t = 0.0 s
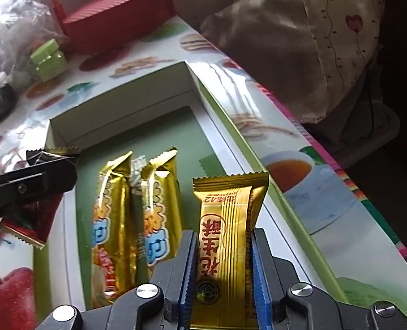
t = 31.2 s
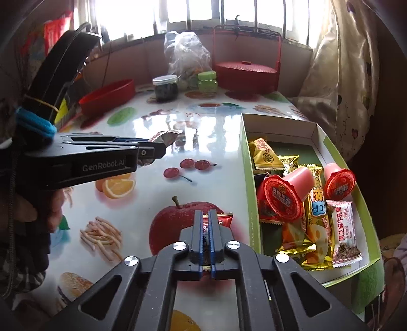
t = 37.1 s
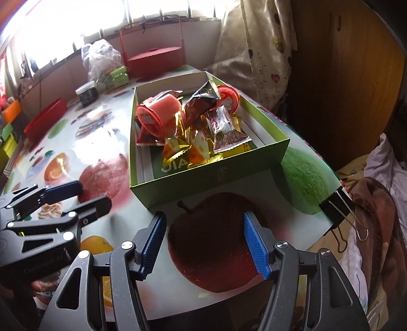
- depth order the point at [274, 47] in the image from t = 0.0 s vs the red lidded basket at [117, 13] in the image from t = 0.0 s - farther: point at [274, 47] in the image from t = 0.0 s
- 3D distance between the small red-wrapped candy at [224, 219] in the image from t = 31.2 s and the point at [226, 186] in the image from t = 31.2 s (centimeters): 5
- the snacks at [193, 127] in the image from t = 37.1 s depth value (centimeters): 17
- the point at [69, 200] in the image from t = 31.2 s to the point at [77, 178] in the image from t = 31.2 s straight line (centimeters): 18
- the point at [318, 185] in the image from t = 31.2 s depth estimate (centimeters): 14
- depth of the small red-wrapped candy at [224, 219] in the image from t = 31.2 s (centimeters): 14
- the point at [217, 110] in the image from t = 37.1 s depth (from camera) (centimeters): 16
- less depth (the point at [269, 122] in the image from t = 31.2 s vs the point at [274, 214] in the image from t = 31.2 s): point at [274, 214] in the image from t = 31.2 s
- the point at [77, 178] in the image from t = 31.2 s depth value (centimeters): 7
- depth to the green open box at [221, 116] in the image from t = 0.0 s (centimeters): 19
